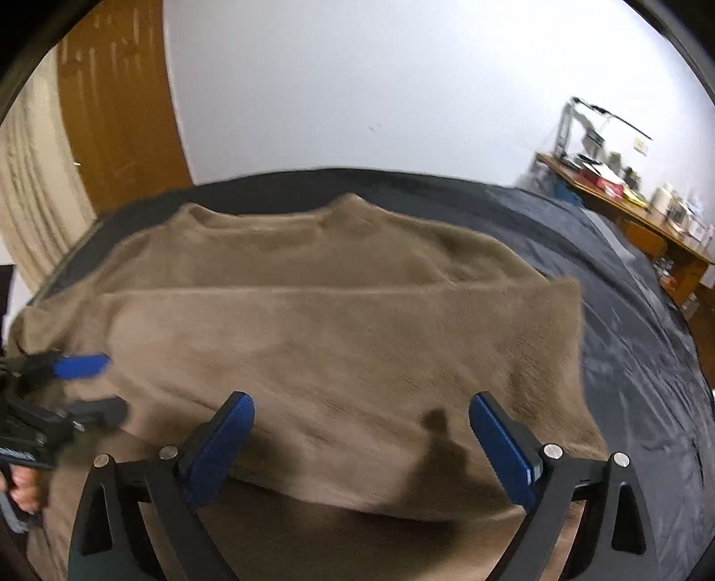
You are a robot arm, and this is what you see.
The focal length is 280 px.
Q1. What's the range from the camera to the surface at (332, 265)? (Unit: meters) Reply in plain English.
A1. The depth of the surface at (332, 265) is 0.203 m.

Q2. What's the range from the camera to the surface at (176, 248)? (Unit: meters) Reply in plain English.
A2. The camera is separated from the surface at (176, 248) by 0.214 m.

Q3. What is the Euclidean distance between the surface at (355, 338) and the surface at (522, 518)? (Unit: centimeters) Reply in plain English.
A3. A straight line from the surface at (355, 338) to the surface at (522, 518) would be 13.4 cm long.

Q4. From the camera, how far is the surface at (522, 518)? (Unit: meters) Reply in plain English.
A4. The range from the camera to the surface at (522, 518) is 0.090 m.

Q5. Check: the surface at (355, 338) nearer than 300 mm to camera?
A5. Yes.

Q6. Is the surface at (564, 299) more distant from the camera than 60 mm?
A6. Yes.

